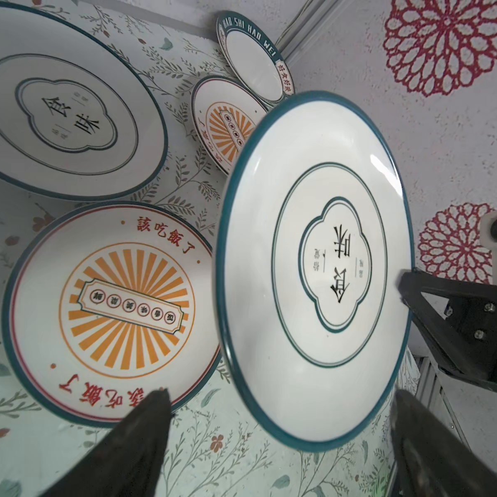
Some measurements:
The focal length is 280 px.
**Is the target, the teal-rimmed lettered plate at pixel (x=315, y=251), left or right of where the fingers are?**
Right!

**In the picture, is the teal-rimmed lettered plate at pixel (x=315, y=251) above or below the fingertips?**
The teal-rimmed lettered plate at pixel (x=315, y=251) appears above the fingertips in the picture.

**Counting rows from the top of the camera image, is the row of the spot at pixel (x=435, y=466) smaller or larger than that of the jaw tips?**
The row number is larger for the spot at pixel (x=435, y=466).

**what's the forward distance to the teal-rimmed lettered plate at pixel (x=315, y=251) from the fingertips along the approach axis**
The teal-rimmed lettered plate at pixel (x=315, y=251) is 2.9 in ahead.

